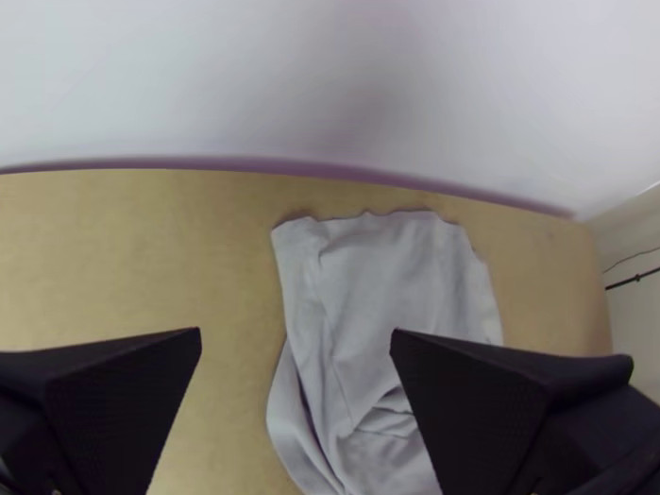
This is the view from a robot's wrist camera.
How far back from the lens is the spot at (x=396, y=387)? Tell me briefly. Around 10.3 in.
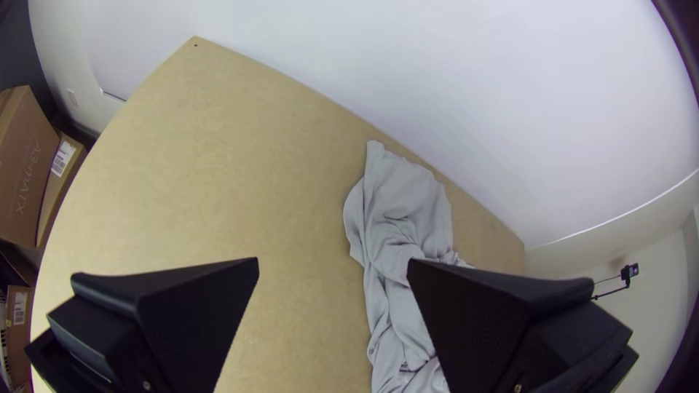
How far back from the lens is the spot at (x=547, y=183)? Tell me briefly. Around 20.7 in.
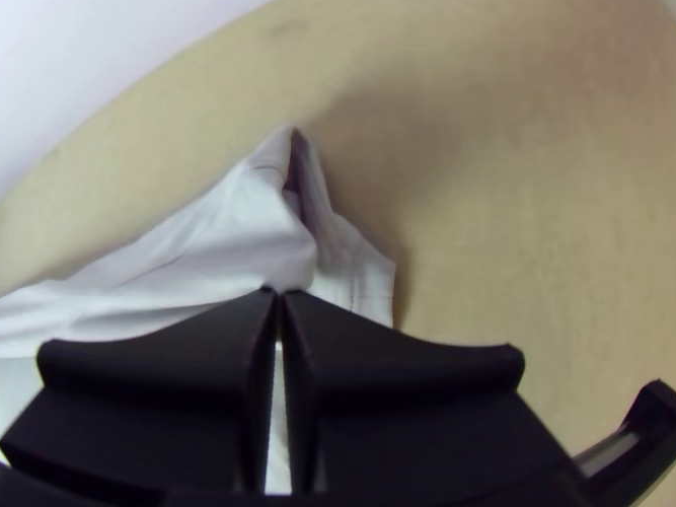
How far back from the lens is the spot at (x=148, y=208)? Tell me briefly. Around 8.8 in.
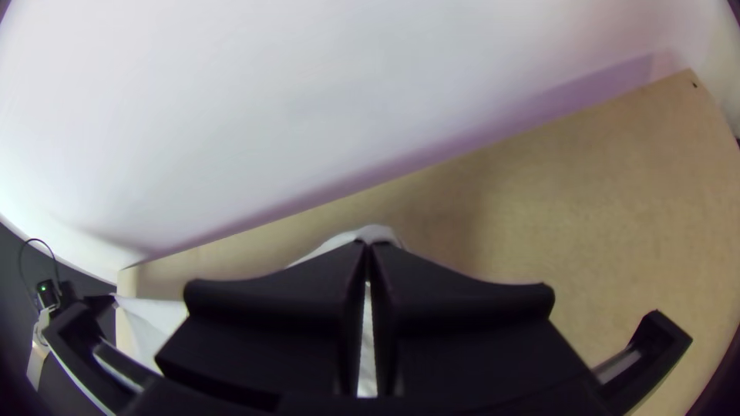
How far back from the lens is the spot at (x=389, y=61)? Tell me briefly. Around 5.6 in.
